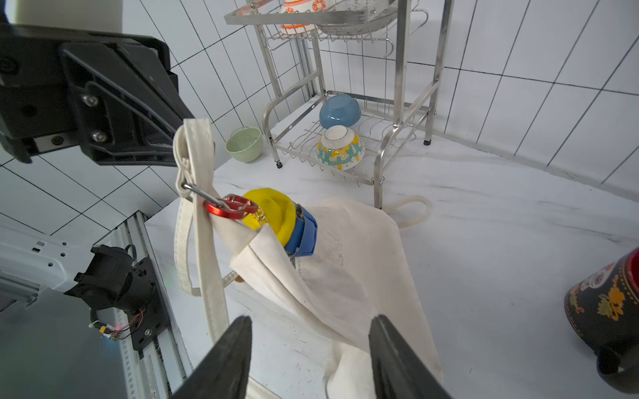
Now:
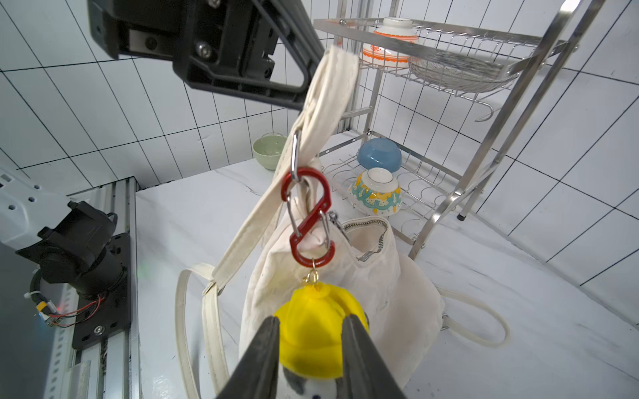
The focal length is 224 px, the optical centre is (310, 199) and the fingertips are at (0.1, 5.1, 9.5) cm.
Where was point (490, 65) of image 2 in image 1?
[355, 13]
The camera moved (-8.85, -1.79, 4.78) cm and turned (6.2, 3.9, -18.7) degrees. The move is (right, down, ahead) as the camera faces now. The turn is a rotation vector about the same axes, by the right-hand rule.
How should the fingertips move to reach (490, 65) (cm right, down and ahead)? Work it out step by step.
Same point in image 1: (355, 13)
Lens distortion: small
With the camera's turn undone = (355, 13) rotated by (-6.2, -3.9, 18.7) degrees = (385, 72)
Parallax in x = 385 - 490 = -105 px
Pixels from centre = 385 - 310 = 75 px
Depth = (focal length * move right - pixels from centre * move ahead) / parallax = (224 * (-8.85) - 75 * 4.78) / (-105) = (-1982.4 - 358.5) / (-105) = -2340.9 / (-105) = 22.3 cm
Right of the camera: about 18.0 cm
Down from the camera: about -12.5 cm
From the fingertips = (right, down, depth) - fingertips = (18.0, -12.5, 22.3) - (0.1, 5.1, 9.5) = (17.9, -17.6, 12.8) cm
Would closing now pinch that exact spot? no
